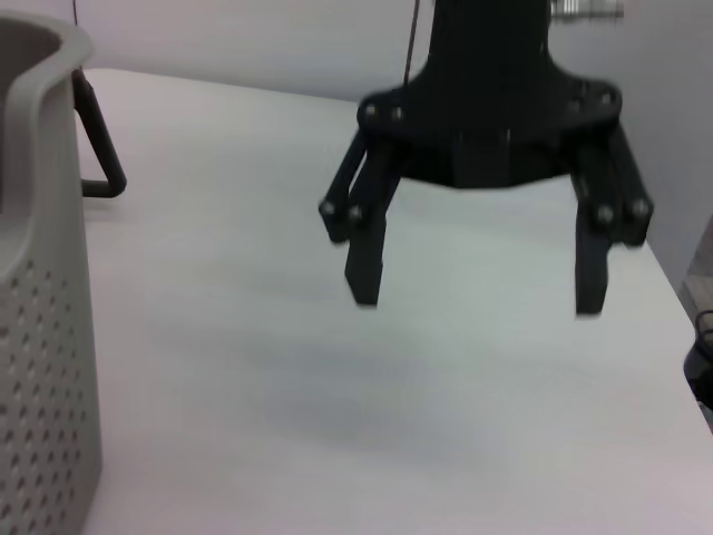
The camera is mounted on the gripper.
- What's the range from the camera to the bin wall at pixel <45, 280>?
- 21.4 cm.
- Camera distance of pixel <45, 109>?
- 18.8 cm.
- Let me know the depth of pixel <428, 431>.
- 35.1 cm.
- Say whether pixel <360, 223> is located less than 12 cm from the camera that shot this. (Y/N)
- N.
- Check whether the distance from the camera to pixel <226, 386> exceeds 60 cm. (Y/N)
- N.
